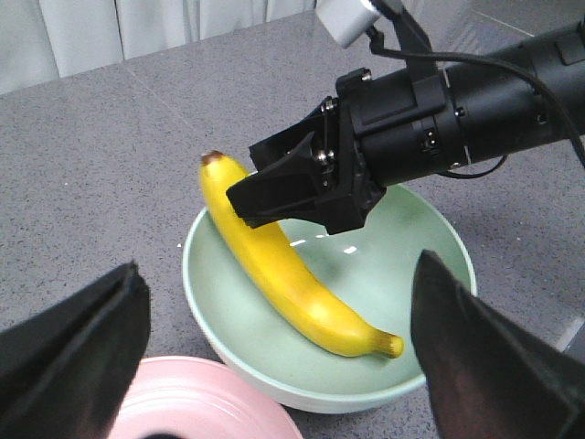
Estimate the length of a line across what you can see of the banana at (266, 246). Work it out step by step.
Physical span ≈ 16.3 cm
Edge pixels: (199, 173), (366, 353)
Apparent span = √((366 − 199)² + (353 − 173)²) = 246 px
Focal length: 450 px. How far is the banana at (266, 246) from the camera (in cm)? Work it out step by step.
Depth = focal length × physical span / apparent span = 450 × 16.3 / 246 = 29.8 cm
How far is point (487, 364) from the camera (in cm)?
7.9
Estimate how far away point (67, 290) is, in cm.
37.7
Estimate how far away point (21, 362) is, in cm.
6.4
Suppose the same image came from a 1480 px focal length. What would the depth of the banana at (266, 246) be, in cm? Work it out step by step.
Depth = focal length × physical span / apparent span = 1480 × 16.3 / 246 = 98.1 cm
